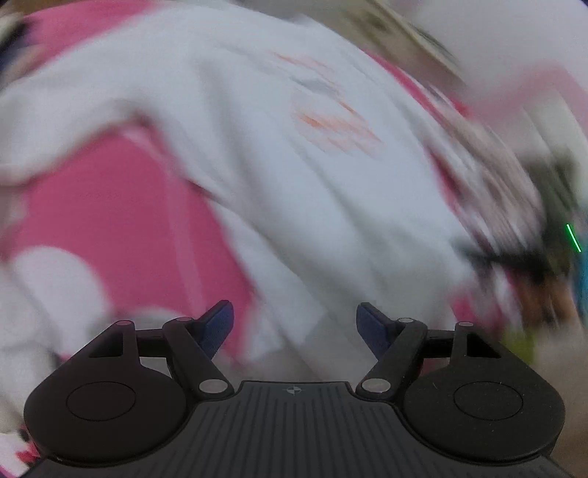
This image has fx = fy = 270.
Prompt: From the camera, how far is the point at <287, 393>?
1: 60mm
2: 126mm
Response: 1: 60mm

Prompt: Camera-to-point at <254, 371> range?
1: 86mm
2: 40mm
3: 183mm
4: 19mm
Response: 3: 183mm

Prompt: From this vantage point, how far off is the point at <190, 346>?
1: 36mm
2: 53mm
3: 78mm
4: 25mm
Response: 3: 78mm

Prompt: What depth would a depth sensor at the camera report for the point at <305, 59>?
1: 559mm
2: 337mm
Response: 2: 337mm

